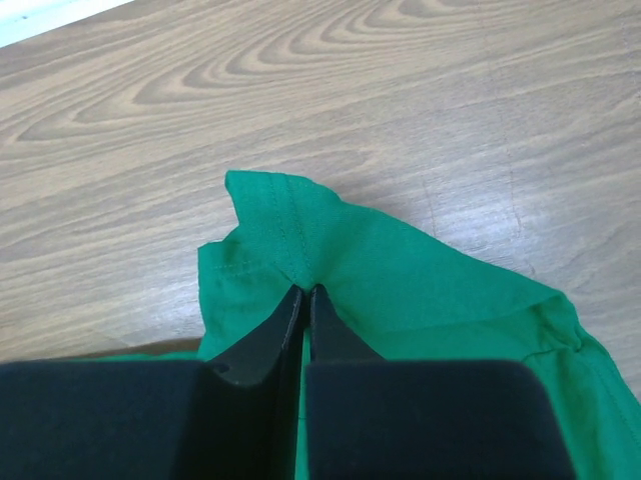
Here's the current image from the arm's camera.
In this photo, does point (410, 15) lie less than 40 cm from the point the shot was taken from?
Yes.
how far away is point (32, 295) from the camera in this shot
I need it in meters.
0.264 m, roughly.
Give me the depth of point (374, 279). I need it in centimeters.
Depth: 16.8 cm.
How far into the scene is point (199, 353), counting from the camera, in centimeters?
Somewhere near 22.9 cm.
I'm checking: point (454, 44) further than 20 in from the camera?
No.
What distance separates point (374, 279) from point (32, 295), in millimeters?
Around 240 mm, point to point.
